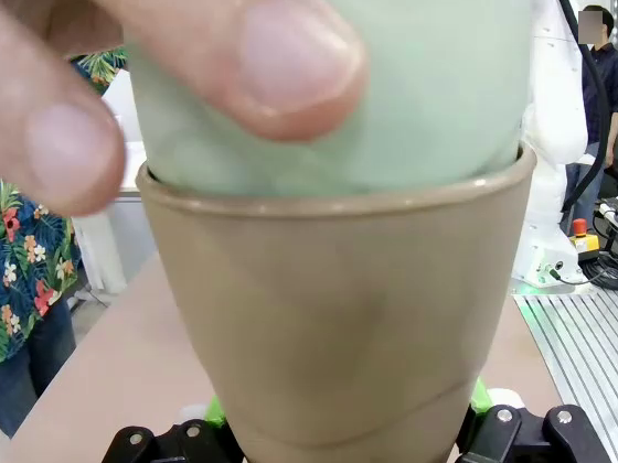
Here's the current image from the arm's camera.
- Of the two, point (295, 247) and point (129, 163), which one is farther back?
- Point (129, 163) is the farther one.
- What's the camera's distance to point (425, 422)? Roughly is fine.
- Around 3 inches.
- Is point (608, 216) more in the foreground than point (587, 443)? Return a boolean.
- false
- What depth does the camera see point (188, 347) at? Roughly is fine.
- Roughly 19 inches.
